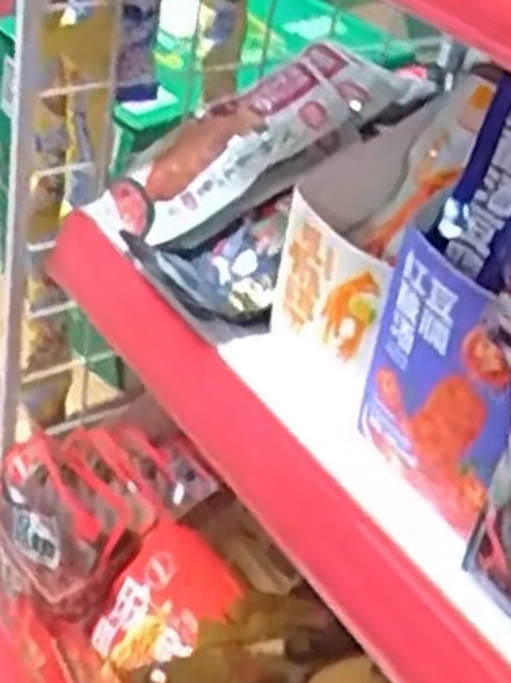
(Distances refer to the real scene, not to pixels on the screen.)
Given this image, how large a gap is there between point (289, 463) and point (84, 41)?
10.89 inches

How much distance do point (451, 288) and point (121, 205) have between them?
0.278m

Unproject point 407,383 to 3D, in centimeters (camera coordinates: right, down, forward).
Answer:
(6.4, 1.7, 50.1)

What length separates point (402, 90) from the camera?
2.176ft

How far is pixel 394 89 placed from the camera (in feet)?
2.174

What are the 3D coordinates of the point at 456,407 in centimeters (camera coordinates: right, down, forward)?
(8.0, 2.6, 47.4)

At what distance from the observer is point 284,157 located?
63.9 centimetres

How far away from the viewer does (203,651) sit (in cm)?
61.6

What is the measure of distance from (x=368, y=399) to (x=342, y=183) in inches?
5.45

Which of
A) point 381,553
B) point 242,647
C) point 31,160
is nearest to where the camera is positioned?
point 381,553

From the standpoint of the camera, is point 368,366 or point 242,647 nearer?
point 368,366

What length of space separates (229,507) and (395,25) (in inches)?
14.01

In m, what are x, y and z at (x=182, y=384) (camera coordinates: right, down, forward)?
(-0.037, 0.021, 0.583)

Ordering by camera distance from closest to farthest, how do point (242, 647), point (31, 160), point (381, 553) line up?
point (381, 553), point (242, 647), point (31, 160)

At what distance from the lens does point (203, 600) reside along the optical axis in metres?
0.696

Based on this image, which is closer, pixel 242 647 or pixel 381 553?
pixel 381 553

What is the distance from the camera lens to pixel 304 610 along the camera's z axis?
64.4 cm

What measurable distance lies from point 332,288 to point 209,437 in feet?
0.311

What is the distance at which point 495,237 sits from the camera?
1.568 ft

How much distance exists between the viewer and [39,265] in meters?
0.727

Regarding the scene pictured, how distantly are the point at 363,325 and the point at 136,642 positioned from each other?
28.1cm

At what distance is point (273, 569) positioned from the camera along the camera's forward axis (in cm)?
75.5

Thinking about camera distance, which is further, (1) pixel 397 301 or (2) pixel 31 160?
(2) pixel 31 160
